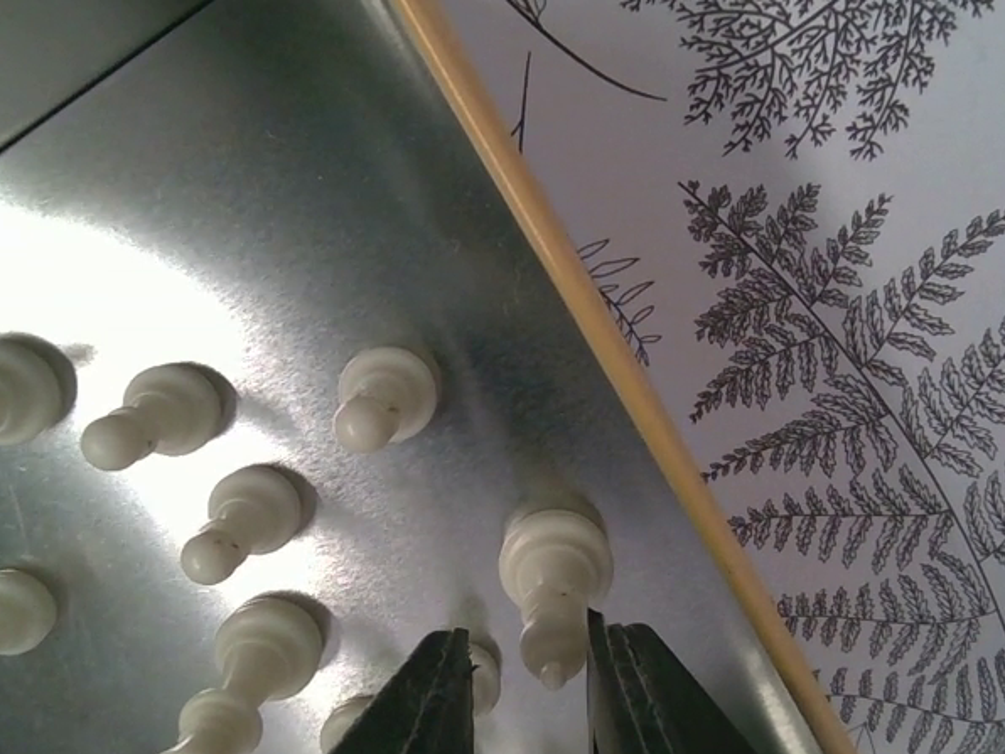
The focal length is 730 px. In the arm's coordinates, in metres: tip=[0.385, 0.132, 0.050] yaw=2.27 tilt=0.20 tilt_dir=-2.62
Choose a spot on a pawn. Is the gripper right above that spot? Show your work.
Pawn: pixel (7, 608)
Where the gripper would land: (542, 640)
Offset right in the picture ≈ -0.097 m
Offset up in the picture ≈ -0.008 m (measured in the arm's xy plane; from this camera angle, the point appears above the landing spot)
Picture right, in the arm's axes = (cos(yaw), sin(yaw)) = (cos(2.27), sin(2.27)) = (-0.644, 0.765)
Picture up, in the arm's axes = (-sin(yaw), cos(yaw)) = (-0.765, -0.644)
Move = offset right × picture right + offset up × picture up = -0.097 × (-0.644, 0.765) + (-0.008) × (-0.765, -0.644) = (0.069, -0.069) m
Target = tip + move = (0.385, 0.132) + (0.069, -0.069) = (0.454, 0.063) m
Distance to move = √(0.069² + (-0.069)²) = 0.098 m
Lined up (within 0.02 m)? 0.098 ≥ 0.02, so no
